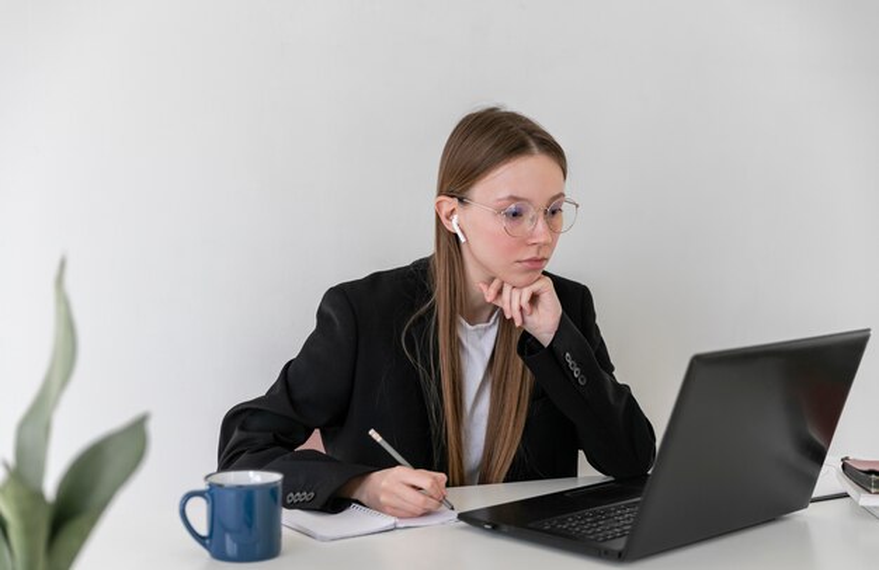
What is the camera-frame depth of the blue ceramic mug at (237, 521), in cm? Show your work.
Edges: (178, 514), (282, 514)
Physical size parallel to the image plane ≈ 12.7 cm
Size in the image = 282 - 178 = 104 px
Focal length ≈ 1090 px
Distance = focal length × physical size / size in the image = 1090 × 12.7 / 104 = 133.1 cm
